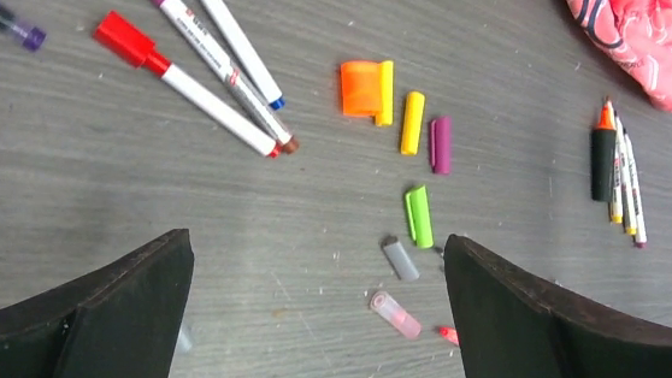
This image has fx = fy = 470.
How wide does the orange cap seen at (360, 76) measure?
2.4 cm
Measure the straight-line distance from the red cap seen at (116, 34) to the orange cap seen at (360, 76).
13.9 cm
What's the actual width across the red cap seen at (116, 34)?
1.4 cm
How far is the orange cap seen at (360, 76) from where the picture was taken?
28.7 cm
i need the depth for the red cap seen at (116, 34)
20.8 cm
